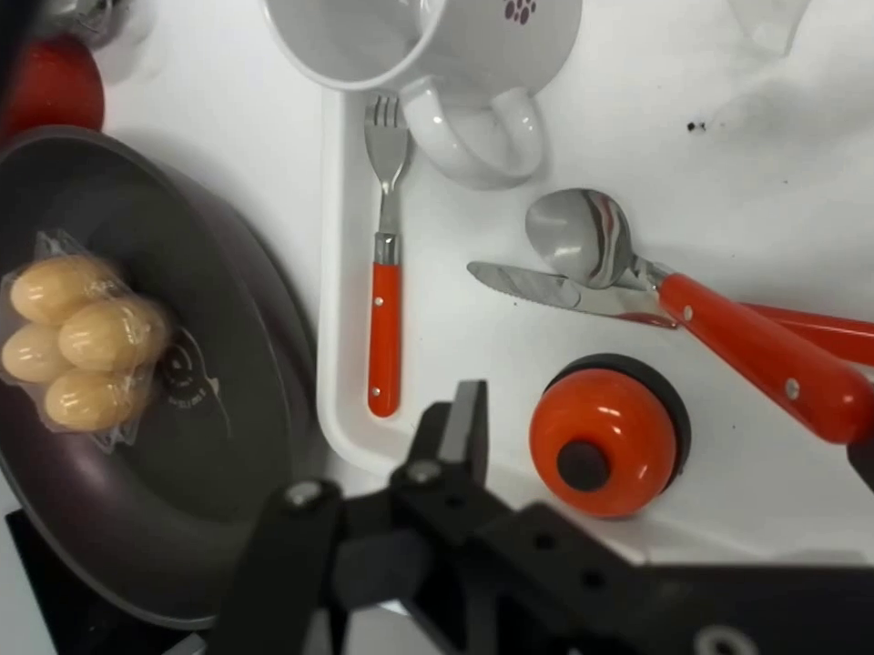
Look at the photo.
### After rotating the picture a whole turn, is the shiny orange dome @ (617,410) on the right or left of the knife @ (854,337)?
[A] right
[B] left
[B]

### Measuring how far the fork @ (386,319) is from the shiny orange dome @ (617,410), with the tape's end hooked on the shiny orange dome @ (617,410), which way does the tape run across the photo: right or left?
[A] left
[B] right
[A]

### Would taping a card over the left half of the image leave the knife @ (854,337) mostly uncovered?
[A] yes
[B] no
[A]

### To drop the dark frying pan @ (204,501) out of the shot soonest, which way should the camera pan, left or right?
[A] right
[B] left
[A]

